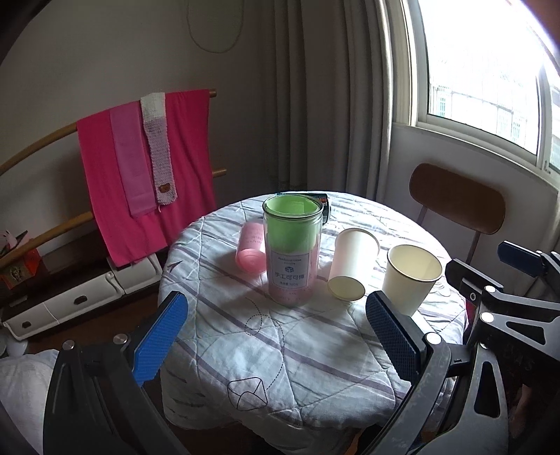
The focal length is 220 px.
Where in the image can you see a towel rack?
[84, 218]

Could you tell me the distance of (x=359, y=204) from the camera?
0.524 m

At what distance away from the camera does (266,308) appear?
0.270 m

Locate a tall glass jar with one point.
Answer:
[292,248]

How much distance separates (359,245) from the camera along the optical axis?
0.278m

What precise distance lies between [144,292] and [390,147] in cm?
154.7

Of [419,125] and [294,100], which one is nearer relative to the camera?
[419,125]

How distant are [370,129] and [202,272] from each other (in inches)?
35.02

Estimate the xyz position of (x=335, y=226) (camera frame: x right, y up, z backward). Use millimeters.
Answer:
(127, 8, -443)

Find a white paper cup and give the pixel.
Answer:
[411, 276]

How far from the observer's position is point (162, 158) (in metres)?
0.907

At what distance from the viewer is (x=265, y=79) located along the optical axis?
4.083 ft

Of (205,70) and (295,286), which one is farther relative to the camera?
(205,70)

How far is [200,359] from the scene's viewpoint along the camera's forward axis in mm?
202

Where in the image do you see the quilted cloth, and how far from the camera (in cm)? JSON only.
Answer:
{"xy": [297, 356], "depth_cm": 20.6}

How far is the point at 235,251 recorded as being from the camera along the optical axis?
0.377 m

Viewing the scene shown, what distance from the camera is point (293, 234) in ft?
0.724

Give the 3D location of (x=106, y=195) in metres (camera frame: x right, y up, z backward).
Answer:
(-0.800, 0.165, -0.786)

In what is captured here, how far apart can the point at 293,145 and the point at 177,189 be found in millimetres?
702

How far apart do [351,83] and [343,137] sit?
275mm

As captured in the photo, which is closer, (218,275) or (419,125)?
(218,275)

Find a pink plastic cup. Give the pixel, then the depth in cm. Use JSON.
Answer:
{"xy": [250, 249], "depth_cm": 30.2}
